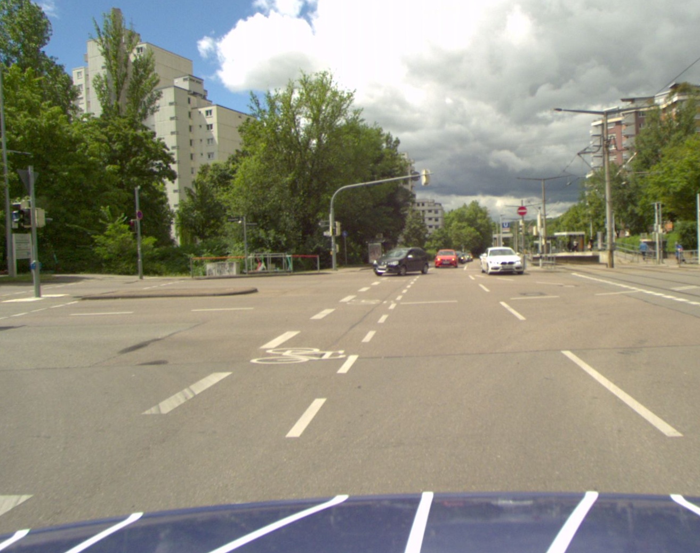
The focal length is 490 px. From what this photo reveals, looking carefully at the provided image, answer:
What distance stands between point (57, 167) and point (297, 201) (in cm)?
1487

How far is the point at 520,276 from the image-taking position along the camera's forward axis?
74.3 ft

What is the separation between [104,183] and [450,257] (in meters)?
23.6

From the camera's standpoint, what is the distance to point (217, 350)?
885 cm

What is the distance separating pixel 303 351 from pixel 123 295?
36.8ft

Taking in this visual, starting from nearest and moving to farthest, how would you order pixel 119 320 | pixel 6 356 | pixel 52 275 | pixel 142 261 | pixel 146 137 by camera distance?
pixel 6 356 < pixel 119 320 < pixel 52 275 < pixel 142 261 < pixel 146 137

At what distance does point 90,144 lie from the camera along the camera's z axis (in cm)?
3358

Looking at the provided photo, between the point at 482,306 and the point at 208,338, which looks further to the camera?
the point at 482,306

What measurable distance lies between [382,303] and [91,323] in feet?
23.0

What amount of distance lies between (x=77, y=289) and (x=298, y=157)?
831 inches

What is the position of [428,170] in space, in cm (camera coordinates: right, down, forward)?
(512, -662, 2952)

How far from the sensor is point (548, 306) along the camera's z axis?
1180 centimetres

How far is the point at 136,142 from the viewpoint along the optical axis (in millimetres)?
42781

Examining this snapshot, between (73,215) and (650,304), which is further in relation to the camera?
(73,215)

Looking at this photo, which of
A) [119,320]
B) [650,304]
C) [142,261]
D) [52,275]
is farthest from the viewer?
[142,261]

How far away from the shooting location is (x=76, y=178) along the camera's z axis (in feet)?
103

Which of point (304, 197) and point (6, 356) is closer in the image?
point (6, 356)

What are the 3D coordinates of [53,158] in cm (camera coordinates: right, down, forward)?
(-1714, -714, 3197)

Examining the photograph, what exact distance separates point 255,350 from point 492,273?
18002 millimetres

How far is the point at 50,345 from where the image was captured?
10.2m

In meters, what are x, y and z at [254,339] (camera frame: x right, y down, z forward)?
(-1.66, 1.15, 9.53)

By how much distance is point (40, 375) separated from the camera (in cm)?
785

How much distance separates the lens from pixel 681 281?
658 inches
